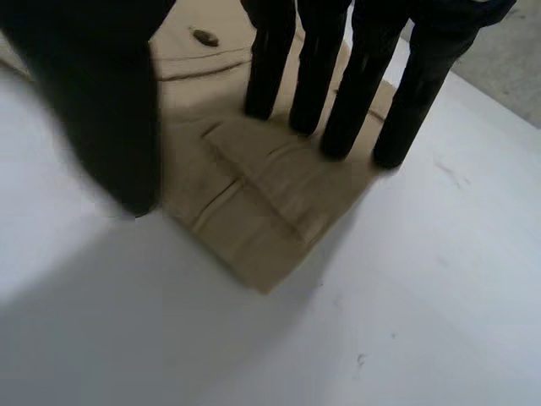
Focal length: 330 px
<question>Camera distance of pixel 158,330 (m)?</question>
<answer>0.112 m.</answer>
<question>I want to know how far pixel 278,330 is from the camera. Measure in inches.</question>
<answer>5.0 in.</answer>
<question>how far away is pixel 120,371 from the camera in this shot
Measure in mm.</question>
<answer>100 mm.</answer>
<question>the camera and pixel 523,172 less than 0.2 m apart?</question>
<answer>No.</answer>
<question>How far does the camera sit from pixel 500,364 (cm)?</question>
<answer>16.4 cm.</answer>
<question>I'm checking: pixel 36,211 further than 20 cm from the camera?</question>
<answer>No.</answer>
